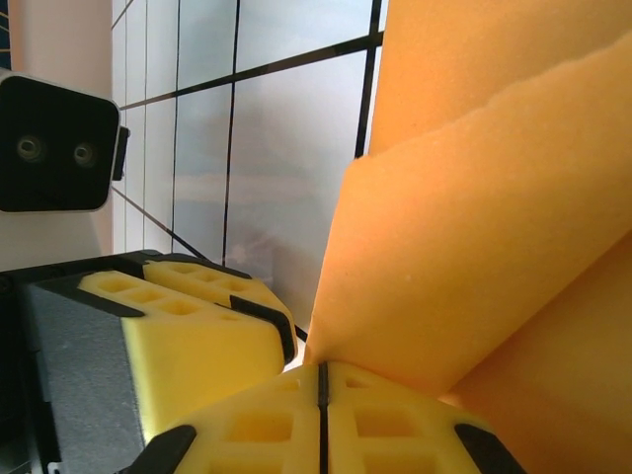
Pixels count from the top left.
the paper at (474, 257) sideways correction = right 2.8 centimetres
